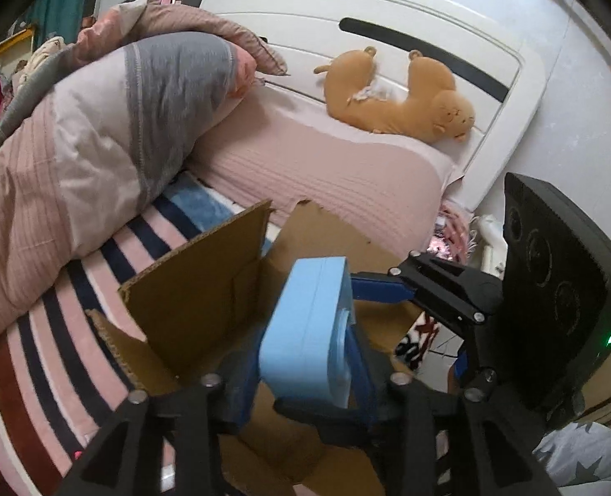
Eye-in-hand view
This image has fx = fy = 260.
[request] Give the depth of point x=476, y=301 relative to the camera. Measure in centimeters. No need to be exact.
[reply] 12cm
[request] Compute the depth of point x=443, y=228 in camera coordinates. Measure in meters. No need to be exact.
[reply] 0.52m
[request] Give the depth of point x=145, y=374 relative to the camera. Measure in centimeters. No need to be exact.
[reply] 11cm
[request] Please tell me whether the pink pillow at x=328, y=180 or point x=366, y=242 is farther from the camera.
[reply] the pink pillow at x=328, y=180
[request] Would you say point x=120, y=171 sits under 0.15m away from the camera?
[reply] no
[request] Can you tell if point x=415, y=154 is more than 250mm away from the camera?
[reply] yes
